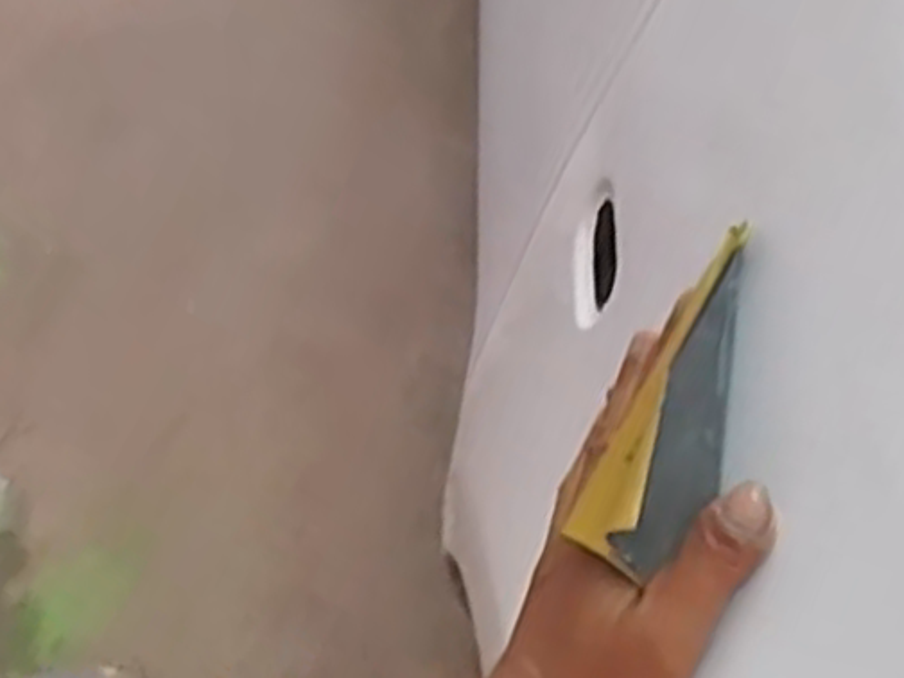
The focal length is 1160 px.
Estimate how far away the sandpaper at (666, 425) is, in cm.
43.0
